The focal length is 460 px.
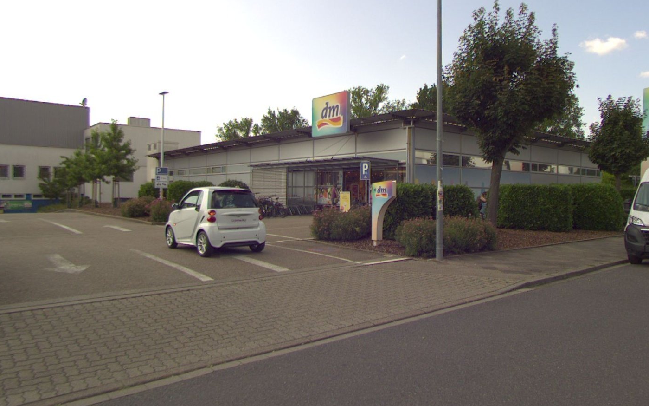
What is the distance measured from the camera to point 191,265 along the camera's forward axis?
9.31 meters

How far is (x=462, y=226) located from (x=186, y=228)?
6865 millimetres

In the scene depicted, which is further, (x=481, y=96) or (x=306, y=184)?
(x=306, y=184)

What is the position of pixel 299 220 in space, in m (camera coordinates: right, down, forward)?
(-1.15, 0.76, 21.35)

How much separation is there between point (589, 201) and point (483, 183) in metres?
6.70

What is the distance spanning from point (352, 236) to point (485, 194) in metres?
9.83

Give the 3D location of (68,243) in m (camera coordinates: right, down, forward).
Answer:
(-7.12, 1.06, 12.96)

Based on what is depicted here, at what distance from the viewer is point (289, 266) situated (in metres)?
9.35

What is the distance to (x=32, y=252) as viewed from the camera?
10.9 meters

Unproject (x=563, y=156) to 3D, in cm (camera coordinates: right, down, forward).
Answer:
(1639, -307, 3112)

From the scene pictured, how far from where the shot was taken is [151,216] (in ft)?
67.7

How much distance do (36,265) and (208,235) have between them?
3.27 meters

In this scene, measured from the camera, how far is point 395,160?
2173cm

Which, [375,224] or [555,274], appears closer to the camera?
[555,274]

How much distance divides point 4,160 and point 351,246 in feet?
180

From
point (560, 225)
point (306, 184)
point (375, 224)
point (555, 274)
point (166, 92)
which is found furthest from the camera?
point (306, 184)

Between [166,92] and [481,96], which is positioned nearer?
[481,96]

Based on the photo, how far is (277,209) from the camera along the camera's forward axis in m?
24.4

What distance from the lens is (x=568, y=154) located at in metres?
31.4

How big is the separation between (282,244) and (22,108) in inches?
2122

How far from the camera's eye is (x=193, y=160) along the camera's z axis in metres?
40.9

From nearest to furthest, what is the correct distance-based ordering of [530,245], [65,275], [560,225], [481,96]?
[65,275] < [530,245] < [481,96] < [560,225]

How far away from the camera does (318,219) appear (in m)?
13.7
